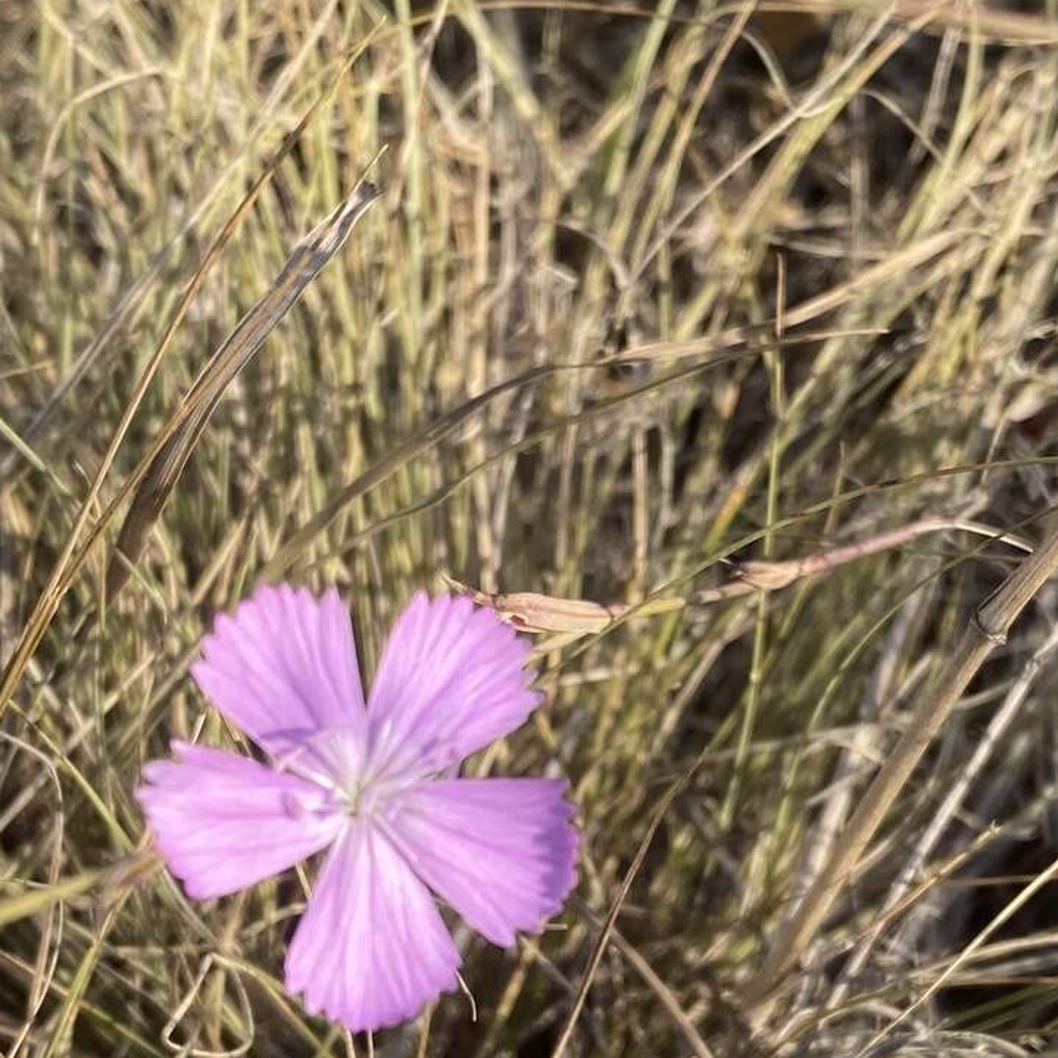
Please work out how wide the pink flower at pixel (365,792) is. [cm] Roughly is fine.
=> My estimate is 3 centimetres.
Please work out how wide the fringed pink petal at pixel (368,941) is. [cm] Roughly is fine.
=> My estimate is 1 centimetre.
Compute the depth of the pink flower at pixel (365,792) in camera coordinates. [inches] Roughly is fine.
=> The camera is 8 inches from the pink flower at pixel (365,792).
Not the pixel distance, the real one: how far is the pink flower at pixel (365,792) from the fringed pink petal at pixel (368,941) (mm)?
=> Around 11 millimetres.
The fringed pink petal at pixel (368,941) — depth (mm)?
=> Somewhere near 206 millimetres.
